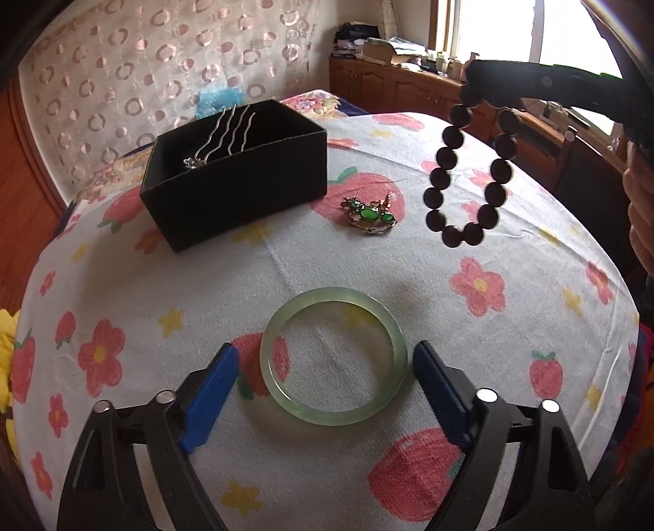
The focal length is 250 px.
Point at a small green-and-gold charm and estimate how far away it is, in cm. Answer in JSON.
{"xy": [375, 218], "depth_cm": 17.2}
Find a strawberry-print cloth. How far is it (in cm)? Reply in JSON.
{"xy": [532, 310], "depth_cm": 13.0}
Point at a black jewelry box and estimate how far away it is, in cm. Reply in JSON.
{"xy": [280, 170], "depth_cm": 15.4}
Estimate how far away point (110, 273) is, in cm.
15.1
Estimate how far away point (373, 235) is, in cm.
16.8
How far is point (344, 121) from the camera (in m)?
0.300
